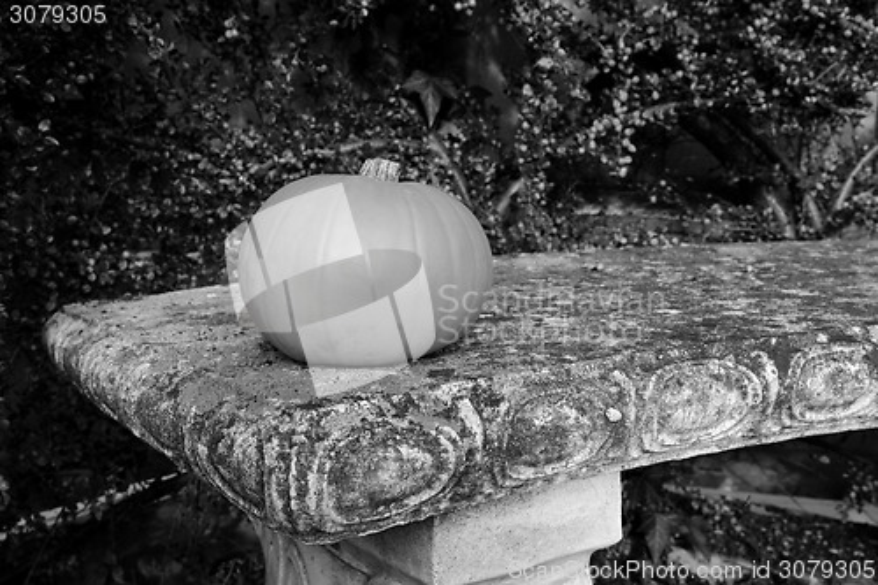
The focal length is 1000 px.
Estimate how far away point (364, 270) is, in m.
0.94
